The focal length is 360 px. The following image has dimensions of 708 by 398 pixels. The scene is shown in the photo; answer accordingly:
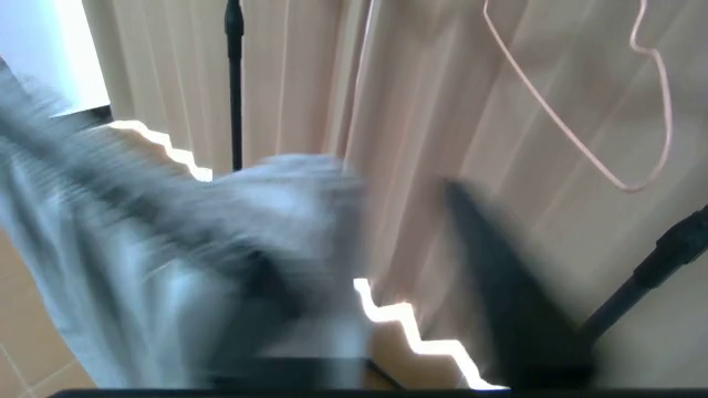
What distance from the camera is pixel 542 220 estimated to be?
700mm

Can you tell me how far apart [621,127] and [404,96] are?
1.206ft

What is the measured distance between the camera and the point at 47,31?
1.38 meters

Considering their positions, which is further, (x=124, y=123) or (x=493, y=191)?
(x=124, y=123)

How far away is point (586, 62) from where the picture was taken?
539 millimetres

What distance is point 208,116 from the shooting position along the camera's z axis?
1073mm

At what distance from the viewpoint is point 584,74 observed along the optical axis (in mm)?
549

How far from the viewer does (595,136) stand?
0.58m

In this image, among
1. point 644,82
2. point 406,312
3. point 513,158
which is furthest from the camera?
point 406,312

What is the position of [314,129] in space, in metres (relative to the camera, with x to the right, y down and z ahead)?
(-0.098, -0.173, 0.882)

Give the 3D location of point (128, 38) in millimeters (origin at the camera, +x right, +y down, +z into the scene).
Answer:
(-678, -488, 1064)

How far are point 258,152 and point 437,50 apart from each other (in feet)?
1.98

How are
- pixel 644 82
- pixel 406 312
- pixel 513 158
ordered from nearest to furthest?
pixel 644 82
pixel 513 158
pixel 406 312

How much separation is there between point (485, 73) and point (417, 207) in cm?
33.6

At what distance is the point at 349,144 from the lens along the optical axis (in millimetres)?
859

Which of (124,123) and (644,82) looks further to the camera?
(124,123)

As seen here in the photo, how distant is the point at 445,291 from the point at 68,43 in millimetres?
1733

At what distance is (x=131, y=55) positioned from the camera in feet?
3.62

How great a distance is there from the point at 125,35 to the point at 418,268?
3.588 feet

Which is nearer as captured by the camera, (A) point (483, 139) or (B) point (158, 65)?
(A) point (483, 139)

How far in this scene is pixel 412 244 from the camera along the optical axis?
911mm

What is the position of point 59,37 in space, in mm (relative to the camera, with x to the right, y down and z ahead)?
(-1186, -656, 1418)

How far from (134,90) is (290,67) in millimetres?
705
